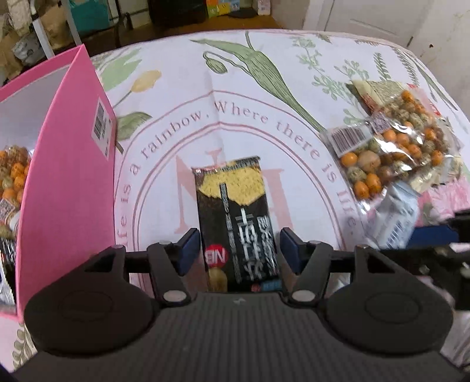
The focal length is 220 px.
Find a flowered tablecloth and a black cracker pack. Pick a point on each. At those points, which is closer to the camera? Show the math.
Flowered tablecloth: pixel (241, 97), depth ≈ 23.2 cm
Black cracker pack: pixel (235, 217), depth ≈ 14.9 cm
Comparison: 14.9 < 23.2
Answer: black cracker pack
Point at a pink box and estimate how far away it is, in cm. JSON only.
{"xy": [68, 182], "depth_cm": 10.2}
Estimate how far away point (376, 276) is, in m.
0.06
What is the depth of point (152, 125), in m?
0.21
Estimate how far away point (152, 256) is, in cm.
8.5
